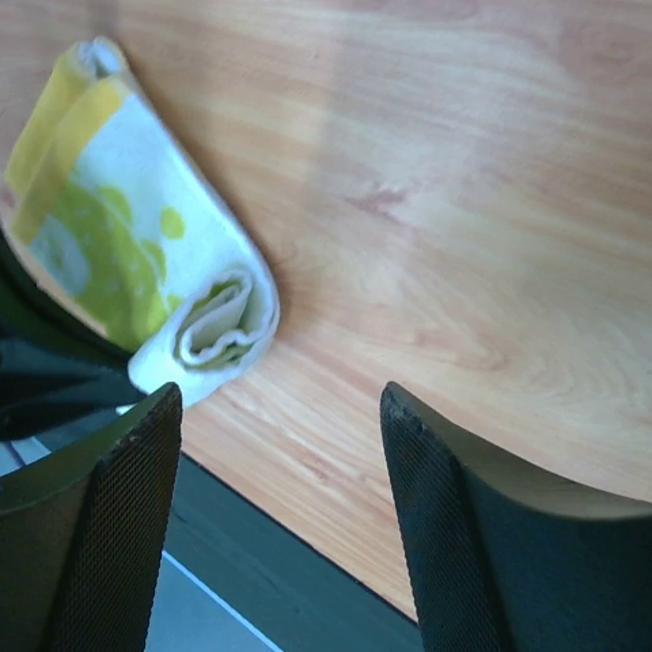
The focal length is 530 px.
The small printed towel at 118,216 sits 14.2 centimeters from the gripper's fingertips.
